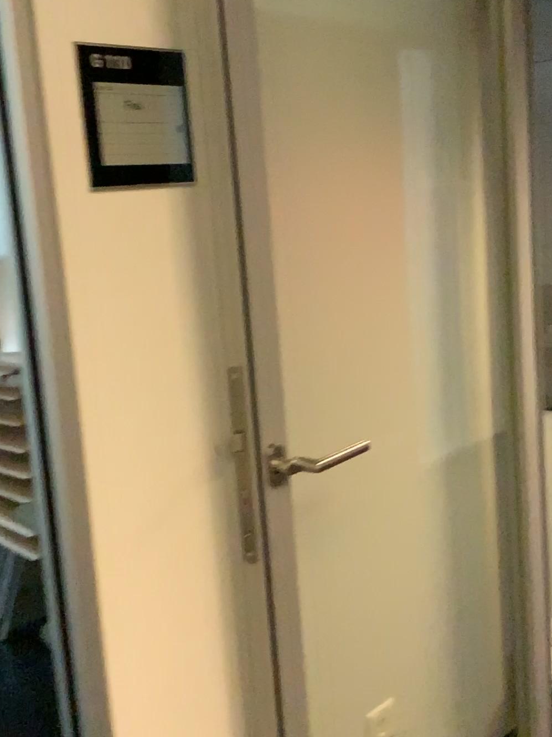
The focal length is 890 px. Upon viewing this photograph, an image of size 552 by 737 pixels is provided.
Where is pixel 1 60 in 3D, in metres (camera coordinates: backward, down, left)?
(-1.25, -0.44, 0.39)

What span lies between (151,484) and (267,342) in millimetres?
303

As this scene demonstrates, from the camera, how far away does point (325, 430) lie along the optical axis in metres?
1.77

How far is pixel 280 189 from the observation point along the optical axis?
162cm

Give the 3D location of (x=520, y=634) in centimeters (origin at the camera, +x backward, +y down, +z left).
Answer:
(-235, 69, -64)

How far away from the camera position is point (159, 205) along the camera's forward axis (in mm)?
1421

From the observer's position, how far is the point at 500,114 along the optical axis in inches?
75.0

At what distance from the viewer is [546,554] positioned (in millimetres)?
2637

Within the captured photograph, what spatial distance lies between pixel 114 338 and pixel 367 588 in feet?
2.79

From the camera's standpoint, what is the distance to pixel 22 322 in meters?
1.31

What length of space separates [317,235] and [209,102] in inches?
17.9

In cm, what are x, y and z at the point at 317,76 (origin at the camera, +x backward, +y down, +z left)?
(-166, -55, -8)

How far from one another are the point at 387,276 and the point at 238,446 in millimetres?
633

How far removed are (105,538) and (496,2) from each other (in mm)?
1344

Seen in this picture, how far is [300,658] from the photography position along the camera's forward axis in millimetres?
1715

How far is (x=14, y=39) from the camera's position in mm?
1236

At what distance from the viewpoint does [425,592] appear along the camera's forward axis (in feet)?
6.75

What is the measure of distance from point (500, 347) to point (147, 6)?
1179 mm
